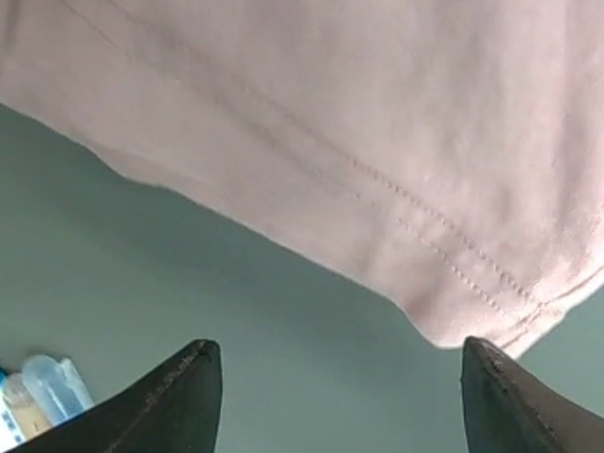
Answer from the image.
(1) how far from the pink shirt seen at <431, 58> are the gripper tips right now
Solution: 0.065 m
